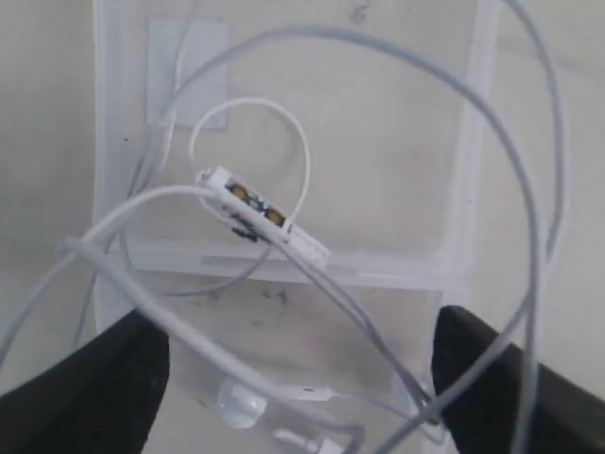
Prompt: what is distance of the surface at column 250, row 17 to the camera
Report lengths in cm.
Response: Looks like 14.0 cm.

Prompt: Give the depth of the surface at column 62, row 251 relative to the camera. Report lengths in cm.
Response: Around 15.8 cm.

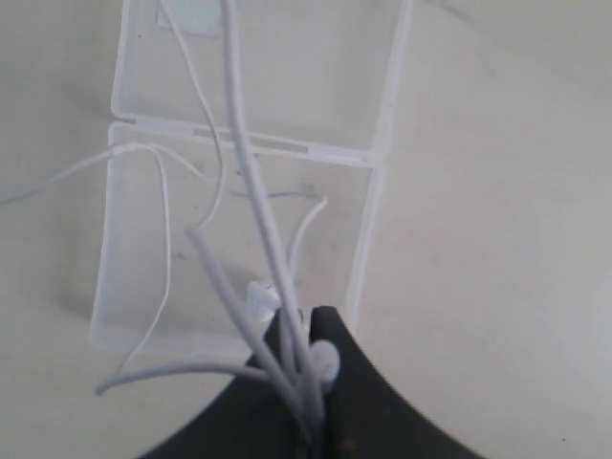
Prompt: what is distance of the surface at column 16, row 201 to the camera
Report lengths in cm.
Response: Looks like 20.5 cm.

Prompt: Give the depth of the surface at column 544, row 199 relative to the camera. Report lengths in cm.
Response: Around 20.9 cm.

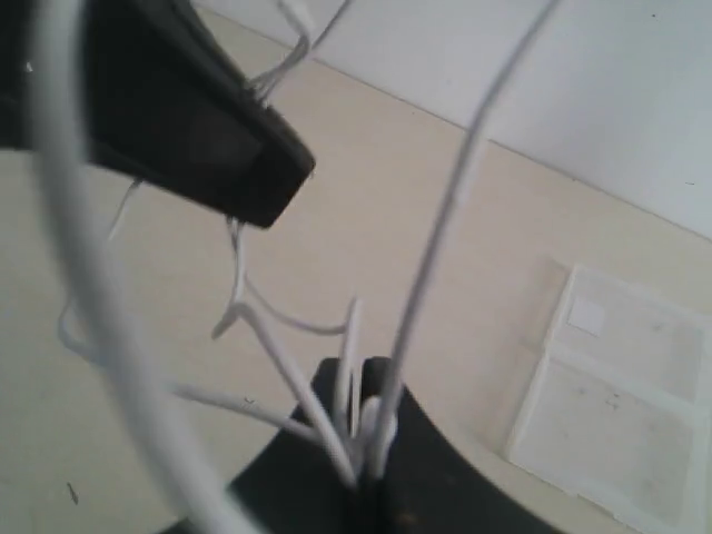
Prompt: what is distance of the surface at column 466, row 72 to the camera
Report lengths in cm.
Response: Looks like 56.7 cm.

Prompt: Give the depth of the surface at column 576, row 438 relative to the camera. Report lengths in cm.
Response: Around 36.4 cm.

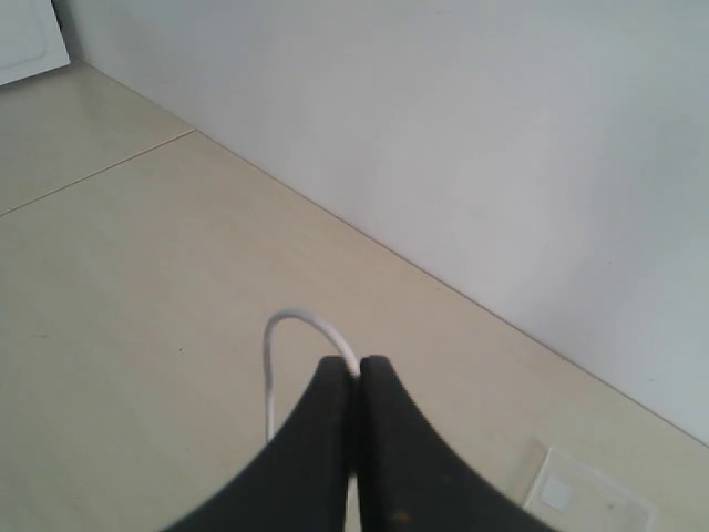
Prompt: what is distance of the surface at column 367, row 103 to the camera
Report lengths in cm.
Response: Looks like 71.1 cm.

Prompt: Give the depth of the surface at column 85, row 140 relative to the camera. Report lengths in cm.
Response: Around 103.9 cm.

